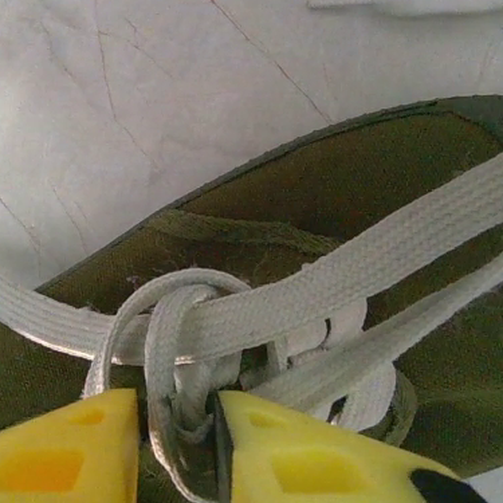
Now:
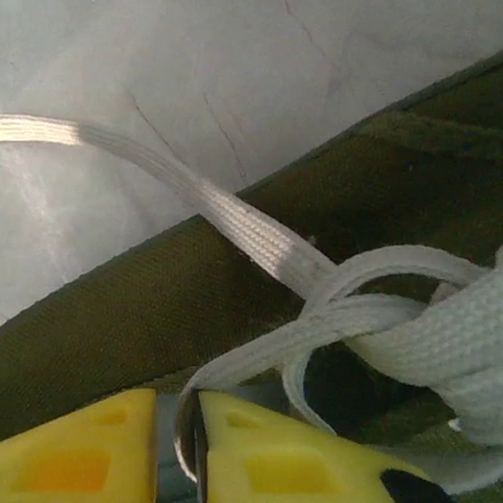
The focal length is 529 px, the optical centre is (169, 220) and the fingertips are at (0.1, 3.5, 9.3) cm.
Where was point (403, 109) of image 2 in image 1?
[176, 207]
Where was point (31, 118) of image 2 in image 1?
out of view
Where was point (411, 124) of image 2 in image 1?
[181, 218]
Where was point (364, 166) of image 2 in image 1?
[149, 252]
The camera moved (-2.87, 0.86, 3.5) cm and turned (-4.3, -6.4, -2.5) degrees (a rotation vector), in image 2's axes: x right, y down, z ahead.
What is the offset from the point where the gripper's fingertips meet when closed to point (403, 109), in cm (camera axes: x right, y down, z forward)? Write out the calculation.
Same point in image 1: (176, 207)
Lens distortion: small
With the camera's turn undone = (176, 207) rotated by (4.3, 6.4, 2.5) degrees = (237, 168)
Shift in x = 237 - 403 = -166 px
Pixels from centre = 237 - 169 = 68 px
Depth = (focal length × move right - pixels from centre × move ahead) / shift = (529 × (-2.87) - 68 × 3.5) / (-166) = (-1518.23 - 238) / (-166) = -1756.23 / (-166) = 10.6 cm
Right of the camera = (x - centre x) × depth / focal length = (403 - 169) × 10.6 / 529 = 4.7 cm
Down from the camera = (y - centre y) × depth / focal length = (109 - 220) × 10.6 / 529 = -2.2 cm
From the fingertips = (right, down, depth) - fingertips = (4.7, -2.2, 10.6) - (0.1, 3.5, 9.3) = (4.6, -5.7, 1.3) cm
Would the fingertips close on that exact spot? no
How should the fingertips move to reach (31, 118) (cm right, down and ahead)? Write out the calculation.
Same point in image 1: out of view, so can't triangulate
Depth ≈ 16.1 cm
Right of the camera = (x - centre x) × depth / focal length = (31 - 169) × 16.1 / 529 = -4.2 cm
Down from the camera = (y - centre y) × depth / focal length = (118 - 220) × 16.1 / 529 = -3.1 cm
From the fingertips = (right, down, depth) - fingertips = (-4.2, -3.1, 16.1) - (0.1, 3.5, 9.3) = (-4.3, -6.6, 6.8) cm
Would the fingertips close on that exact spot? no
